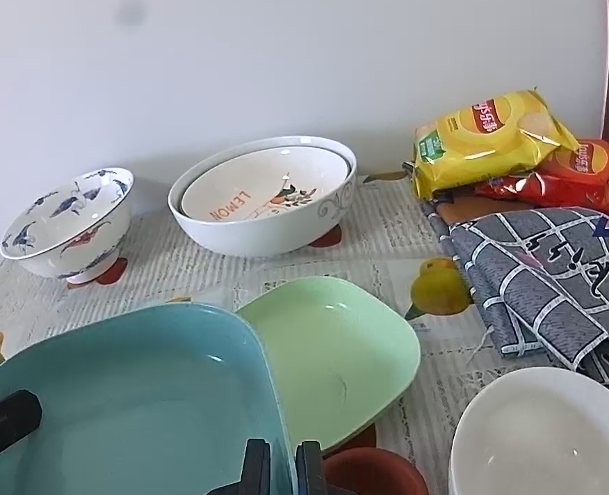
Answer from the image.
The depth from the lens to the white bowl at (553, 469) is 19.9 cm.
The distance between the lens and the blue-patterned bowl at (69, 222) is 51.9 cm.
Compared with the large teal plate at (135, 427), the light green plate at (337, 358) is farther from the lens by 16.9 cm.
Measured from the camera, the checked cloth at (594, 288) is 30.0 cm away.
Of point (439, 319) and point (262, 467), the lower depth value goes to point (262, 467).
